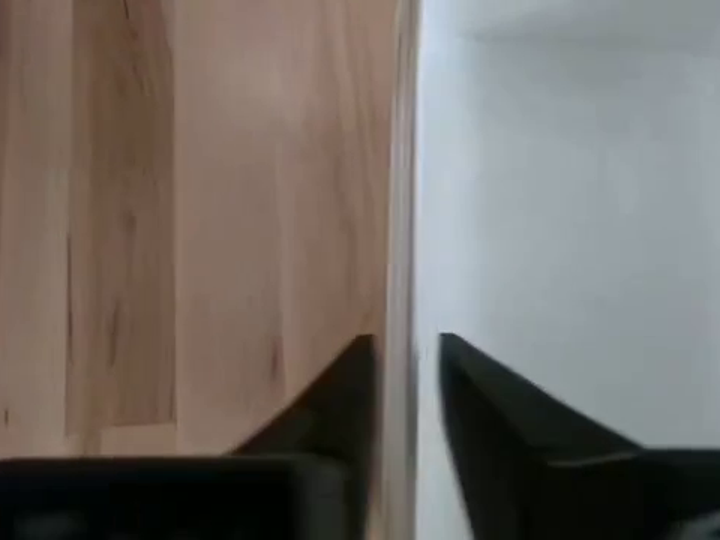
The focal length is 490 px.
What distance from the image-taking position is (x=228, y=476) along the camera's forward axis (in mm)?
34

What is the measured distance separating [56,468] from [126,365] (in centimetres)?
17.8

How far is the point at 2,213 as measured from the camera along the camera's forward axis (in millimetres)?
200

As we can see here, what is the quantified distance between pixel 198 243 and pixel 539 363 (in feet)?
0.492

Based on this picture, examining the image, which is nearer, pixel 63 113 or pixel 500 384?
pixel 500 384

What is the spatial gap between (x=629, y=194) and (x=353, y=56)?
0.136 metres

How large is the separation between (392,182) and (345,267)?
1.65 inches

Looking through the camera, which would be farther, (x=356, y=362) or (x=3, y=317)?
(x=3, y=317)

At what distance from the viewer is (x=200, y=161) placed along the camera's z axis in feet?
0.676

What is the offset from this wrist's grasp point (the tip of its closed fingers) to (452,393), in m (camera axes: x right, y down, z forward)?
(0.006, 0.005, -0.019)

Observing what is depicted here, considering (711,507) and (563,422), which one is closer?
(711,507)

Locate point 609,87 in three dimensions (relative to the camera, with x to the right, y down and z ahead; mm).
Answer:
(113, -83, 217)

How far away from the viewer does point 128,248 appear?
20.1 cm

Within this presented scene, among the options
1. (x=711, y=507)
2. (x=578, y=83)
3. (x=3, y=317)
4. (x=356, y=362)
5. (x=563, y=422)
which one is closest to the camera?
(x=711, y=507)

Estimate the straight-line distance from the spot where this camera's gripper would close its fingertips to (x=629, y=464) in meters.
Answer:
0.067

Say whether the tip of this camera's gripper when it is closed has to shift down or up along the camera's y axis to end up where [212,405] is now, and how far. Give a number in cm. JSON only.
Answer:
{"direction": "down", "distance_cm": 3.6}

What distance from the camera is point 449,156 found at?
0.210m

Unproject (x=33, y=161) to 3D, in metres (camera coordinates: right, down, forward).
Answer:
(-0.138, -0.046, 0.203)

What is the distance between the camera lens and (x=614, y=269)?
8.15 inches

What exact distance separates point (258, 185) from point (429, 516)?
15.2 cm

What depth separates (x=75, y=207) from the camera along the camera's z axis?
202mm

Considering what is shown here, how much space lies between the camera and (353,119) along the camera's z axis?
211 mm

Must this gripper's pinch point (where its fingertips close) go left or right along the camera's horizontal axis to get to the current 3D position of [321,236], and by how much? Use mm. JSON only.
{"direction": "left", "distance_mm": 28}

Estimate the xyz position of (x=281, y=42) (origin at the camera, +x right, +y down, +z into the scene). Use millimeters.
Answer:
(-35, -101, 214)

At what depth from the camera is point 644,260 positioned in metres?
0.208

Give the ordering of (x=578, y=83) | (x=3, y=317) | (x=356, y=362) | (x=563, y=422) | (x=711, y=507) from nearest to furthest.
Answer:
(x=711, y=507) < (x=563, y=422) < (x=356, y=362) < (x=3, y=317) < (x=578, y=83)

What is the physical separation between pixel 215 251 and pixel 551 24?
18.1 cm
